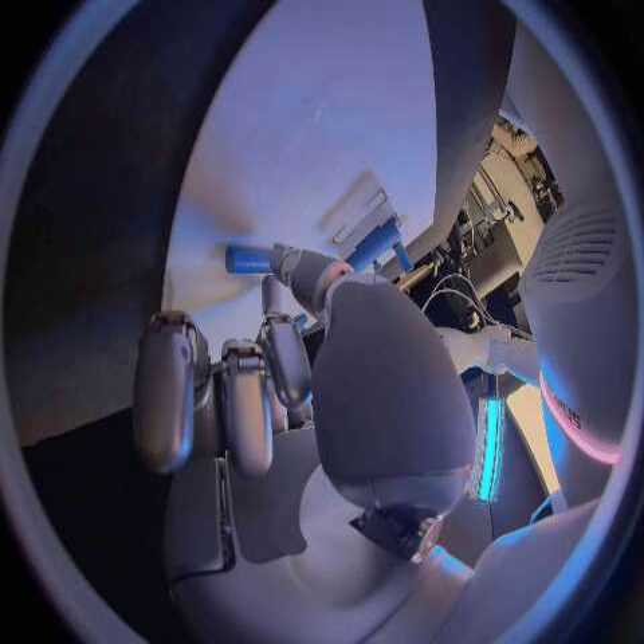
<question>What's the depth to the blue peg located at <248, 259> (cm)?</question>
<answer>11.5 cm</answer>
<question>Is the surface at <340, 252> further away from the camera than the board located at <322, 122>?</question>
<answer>yes</answer>
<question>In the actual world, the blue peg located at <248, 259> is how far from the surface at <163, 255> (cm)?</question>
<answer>5.6 cm</answer>
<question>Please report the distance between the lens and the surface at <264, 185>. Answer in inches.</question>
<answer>3.4 in</answer>
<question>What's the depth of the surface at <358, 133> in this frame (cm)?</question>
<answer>8.3 cm</answer>
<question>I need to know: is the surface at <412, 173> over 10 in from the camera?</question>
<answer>no</answer>
